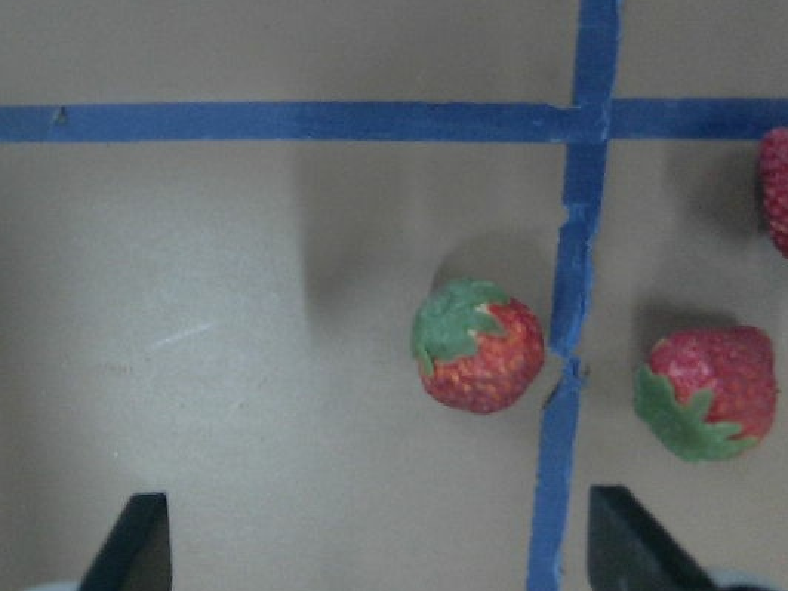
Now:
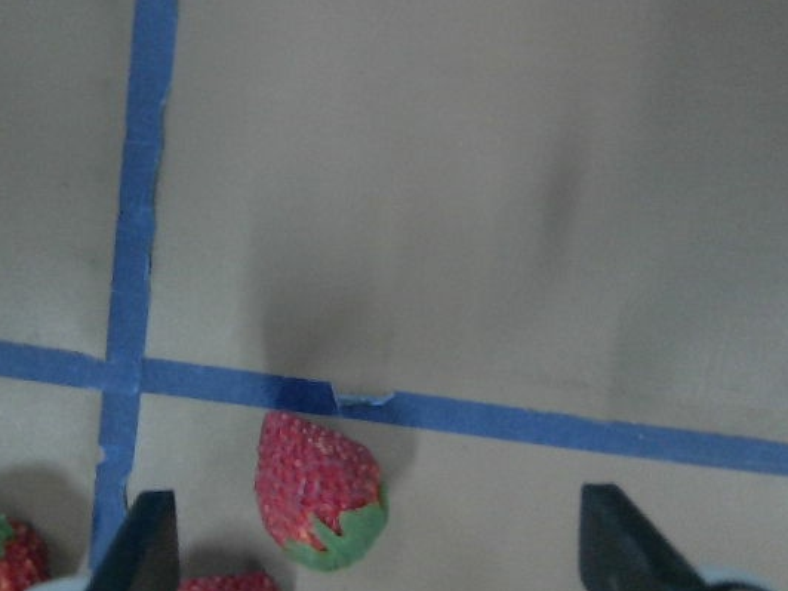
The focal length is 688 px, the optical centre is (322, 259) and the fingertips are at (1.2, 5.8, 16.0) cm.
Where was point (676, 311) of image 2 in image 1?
out of view
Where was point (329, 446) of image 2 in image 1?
out of view
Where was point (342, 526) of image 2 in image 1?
out of view
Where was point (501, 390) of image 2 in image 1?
out of view
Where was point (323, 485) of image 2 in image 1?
out of view
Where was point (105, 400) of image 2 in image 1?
[570, 153]
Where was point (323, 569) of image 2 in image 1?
out of view
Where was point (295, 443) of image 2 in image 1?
out of view
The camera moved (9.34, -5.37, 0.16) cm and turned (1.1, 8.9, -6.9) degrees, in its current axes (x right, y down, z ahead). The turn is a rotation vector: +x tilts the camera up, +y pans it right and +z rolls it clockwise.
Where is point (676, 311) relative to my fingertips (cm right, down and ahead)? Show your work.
Same point in image 1: out of view, so can't triangulate
Depth ≈ 17.3 cm
Right of the camera = (x − centre x) × depth / focal length = (676 − 322) × 17.3 / 688 = 8.9 cm
Down from the camera = (y − centre y) × depth / focal length = (311 − 259) × 17.3 / 688 = 1.3 cm
Offset = (right, down, depth) − fingertips = (8.9, 1.3, 17.3) − (1.2, 5.8, 16.0) = (7.7, -4.5, 1.3) cm
Between the fingers? no
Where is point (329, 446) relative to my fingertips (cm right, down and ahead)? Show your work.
Same point in image 1: out of view, so can't triangulate
Depth ≈ 16.4 cm
Right of the camera = (x − centre x) × depth / focal length = (329 − 322) × 16.4 / 688 = 0.2 cm
Down from the camera = (y − centre y) × depth / focal length = (446 − 259) × 16.4 / 688 = 4.5 cm
Offset = (right, down, depth) − fingertips = (0.2, 4.5, 16.4) − (1.2, 5.8, 16.0) = (-1.0, -1.3, 0.4) cm
Between the fingers? maybe
